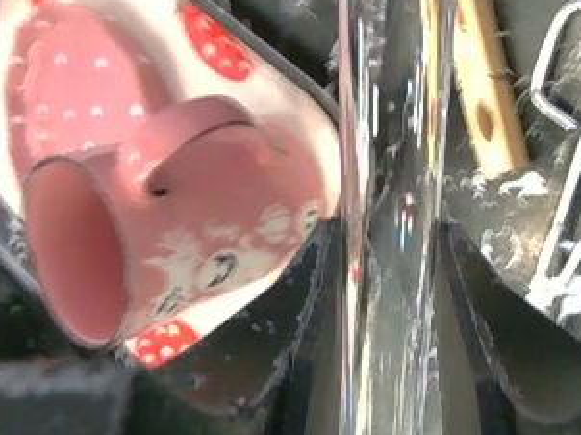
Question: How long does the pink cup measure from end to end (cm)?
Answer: about 13.8 cm

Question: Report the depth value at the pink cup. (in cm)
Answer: about 30.8 cm

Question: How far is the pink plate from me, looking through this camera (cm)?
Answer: about 50.1 cm

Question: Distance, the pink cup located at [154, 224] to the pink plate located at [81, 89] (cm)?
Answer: about 23.3 cm

